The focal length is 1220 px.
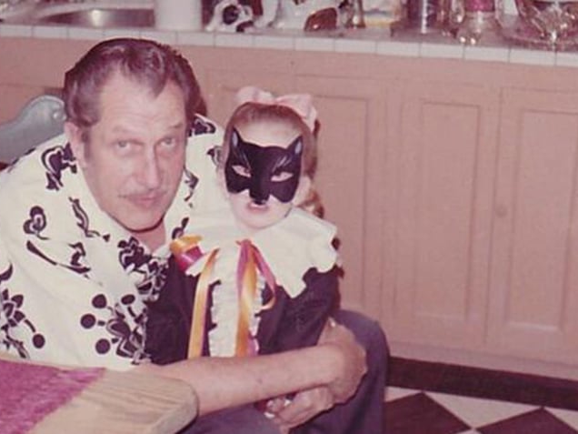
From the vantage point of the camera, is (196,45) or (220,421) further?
(196,45)

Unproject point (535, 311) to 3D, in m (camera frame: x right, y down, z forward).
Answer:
(0.61, 0.23, 3.01)

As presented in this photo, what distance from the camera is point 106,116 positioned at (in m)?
1.64

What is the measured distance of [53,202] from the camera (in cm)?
166

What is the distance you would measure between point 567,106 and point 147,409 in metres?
1.88

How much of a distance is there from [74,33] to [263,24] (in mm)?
488

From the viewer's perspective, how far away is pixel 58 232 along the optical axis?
1.65 metres

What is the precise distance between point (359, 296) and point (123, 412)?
202 centimetres

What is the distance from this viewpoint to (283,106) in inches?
71.5

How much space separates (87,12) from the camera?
142 inches

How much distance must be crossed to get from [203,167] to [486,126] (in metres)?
1.17

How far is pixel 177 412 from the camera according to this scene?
1186mm

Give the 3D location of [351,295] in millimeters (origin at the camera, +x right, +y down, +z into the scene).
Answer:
(161, 202, 3160)

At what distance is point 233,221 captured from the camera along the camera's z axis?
71.9 inches

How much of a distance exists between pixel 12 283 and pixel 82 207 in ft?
0.51

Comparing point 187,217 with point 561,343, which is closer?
point 187,217

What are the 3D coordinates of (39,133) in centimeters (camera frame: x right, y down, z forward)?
(-38, -13, 182)

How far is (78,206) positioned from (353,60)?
138 centimetres

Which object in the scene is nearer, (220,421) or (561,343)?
(220,421)

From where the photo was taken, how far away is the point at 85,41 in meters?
3.13

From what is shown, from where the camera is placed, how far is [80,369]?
126 centimetres
